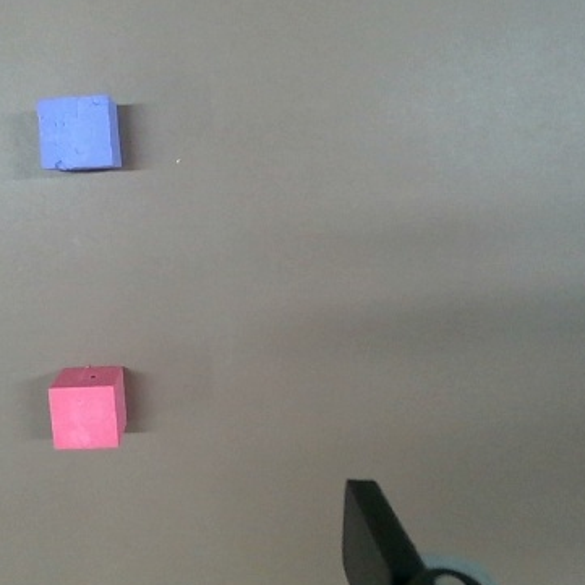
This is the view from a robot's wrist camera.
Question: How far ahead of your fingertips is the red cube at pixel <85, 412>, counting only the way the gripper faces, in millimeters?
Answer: Approx. 397 mm.

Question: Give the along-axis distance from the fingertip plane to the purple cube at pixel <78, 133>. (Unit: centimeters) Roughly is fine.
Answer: It's 38 cm.

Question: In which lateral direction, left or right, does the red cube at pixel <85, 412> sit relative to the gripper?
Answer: Confirmed: left.

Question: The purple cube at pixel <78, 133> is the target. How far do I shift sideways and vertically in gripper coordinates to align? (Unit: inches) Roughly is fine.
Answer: Move 4 in to the left and 6 in up.

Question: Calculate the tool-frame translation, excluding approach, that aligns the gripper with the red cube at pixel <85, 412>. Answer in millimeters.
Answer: To center the red cube at pixel <85, 412> on the tool axis, the gripper moves 94 mm to the left and 95 mm down.

